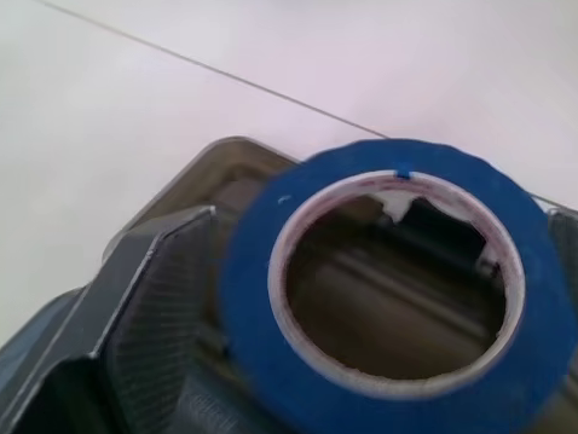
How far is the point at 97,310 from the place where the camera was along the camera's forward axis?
0.06 metres

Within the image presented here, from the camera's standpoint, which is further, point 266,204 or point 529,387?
point 266,204

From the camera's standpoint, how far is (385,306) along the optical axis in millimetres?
177

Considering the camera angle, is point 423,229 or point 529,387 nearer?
point 529,387

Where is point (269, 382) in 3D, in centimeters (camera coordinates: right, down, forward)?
(-0.6, 4.8, 14.0)

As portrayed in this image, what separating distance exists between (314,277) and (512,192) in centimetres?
8.0

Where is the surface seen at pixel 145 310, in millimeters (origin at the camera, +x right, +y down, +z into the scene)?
(-20, 13, 68)

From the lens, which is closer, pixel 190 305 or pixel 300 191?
pixel 190 305

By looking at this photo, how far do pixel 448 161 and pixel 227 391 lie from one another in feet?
0.38

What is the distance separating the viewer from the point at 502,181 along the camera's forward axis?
17.3 cm

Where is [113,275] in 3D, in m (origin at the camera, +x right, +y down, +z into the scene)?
(-0.025, 0.008, 0.069)

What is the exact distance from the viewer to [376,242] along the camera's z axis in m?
0.19

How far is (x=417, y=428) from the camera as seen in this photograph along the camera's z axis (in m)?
0.13

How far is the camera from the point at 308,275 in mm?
187

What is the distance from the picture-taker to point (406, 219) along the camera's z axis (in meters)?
0.19

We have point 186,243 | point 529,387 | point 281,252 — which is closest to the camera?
point 186,243

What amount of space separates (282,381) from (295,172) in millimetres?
82

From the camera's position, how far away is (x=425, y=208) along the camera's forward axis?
188mm

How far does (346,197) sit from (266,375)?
7.5 centimetres

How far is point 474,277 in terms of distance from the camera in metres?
0.18

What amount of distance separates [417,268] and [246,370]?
0.08 meters

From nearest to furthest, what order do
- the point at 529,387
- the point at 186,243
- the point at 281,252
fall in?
the point at 186,243
the point at 529,387
the point at 281,252

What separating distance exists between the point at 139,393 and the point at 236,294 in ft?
0.30
